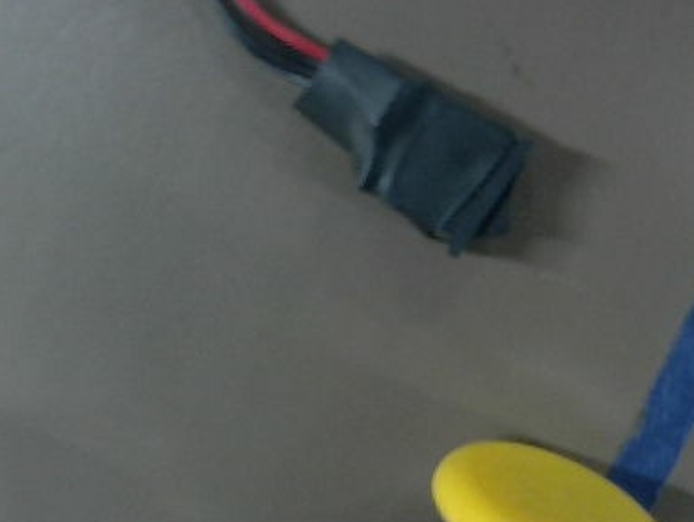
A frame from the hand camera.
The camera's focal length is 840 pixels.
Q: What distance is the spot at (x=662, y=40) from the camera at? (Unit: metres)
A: 0.139 m
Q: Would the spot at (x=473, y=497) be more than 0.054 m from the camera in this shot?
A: yes
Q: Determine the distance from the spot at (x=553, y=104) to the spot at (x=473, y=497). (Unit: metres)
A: 0.066 m
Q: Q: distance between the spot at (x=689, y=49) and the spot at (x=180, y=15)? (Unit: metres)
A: 0.085 m
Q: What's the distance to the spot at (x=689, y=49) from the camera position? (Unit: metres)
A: 0.139 m
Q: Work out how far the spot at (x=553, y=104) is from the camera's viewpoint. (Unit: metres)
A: 0.141 m
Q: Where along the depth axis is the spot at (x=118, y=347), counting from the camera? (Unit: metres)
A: 0.151 m
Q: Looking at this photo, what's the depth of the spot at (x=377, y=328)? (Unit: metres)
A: 0.148 m
